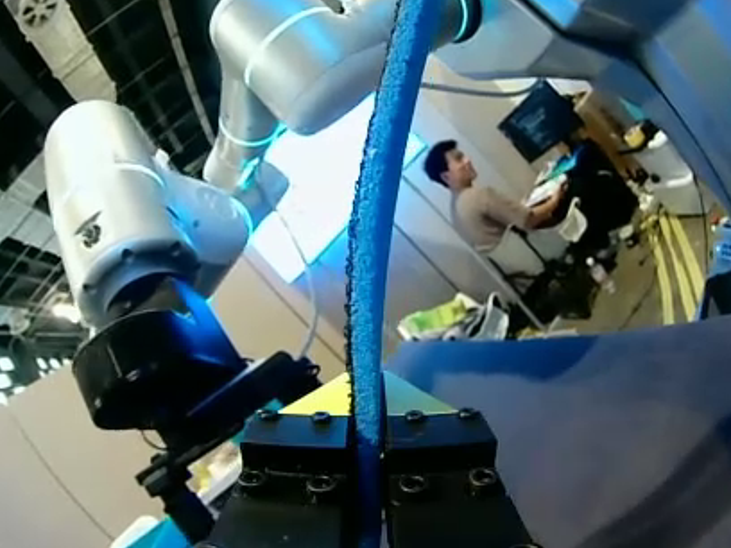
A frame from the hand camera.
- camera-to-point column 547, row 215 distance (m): 1.68
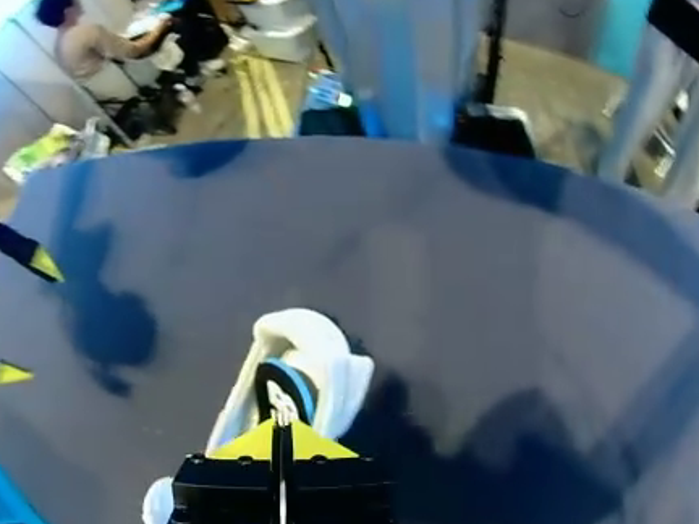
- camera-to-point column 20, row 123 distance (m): 1.10
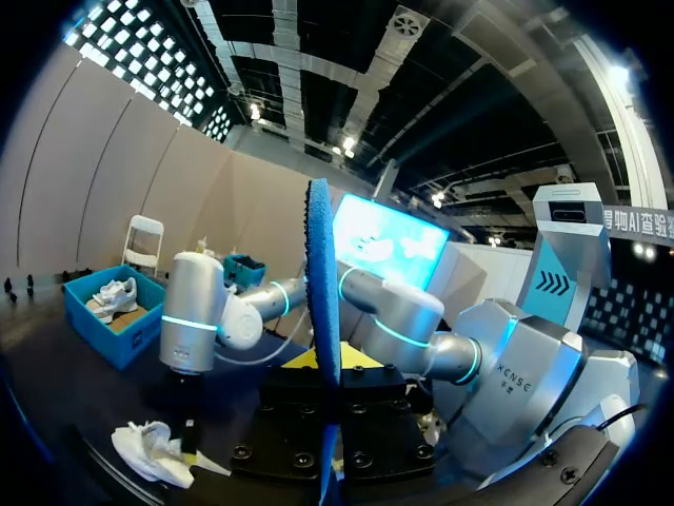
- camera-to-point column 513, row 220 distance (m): 5.72
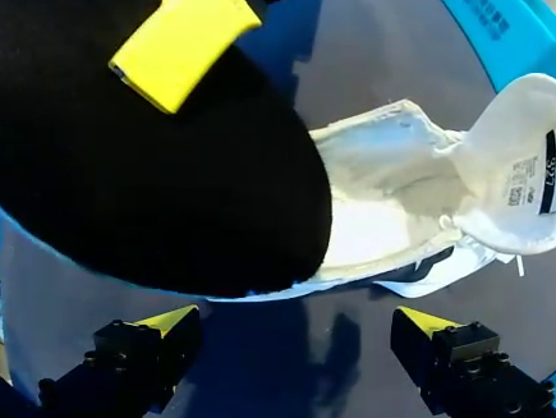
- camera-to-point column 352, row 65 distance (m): 0.26
